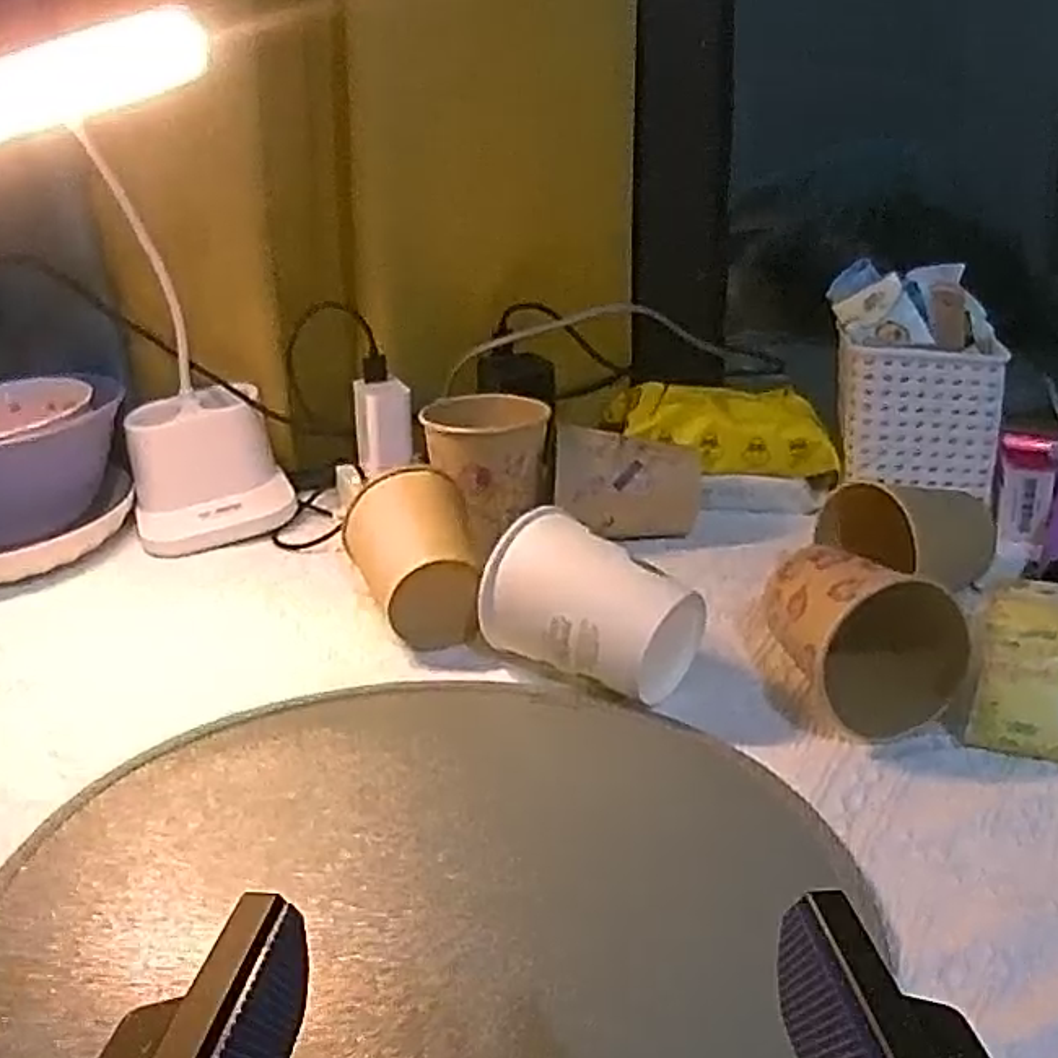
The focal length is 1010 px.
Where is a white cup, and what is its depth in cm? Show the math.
Pixel: (568, 599)
Edge pixels: (490, 556), (682, 673)
Apparent span = sqrt((682 - 490)^2 + (673 - 556)^2) = 225 px
Real span ≈ 9.8 cm
Distance from the camera = focal length * real span / apparent span = 1010 * 9.8 / 225 = 44.0 cm
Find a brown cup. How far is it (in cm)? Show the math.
Pixel: (884, 643)
Edge pixels: (813, 546), (936, 718)
Apparent span = sqrt((936 - 813)^2 + (718 - 546)^2) = 211 px
Real span ≈ 9.3 cm
Distance from the camera = focal length * real span / apparent span = 1010 * 9.3 / 211 = 44.5 cm
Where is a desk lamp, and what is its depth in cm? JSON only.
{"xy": [207, 474], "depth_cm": 61.3}
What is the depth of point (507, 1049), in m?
0.276
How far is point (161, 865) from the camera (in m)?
0.346
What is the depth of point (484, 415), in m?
0.582
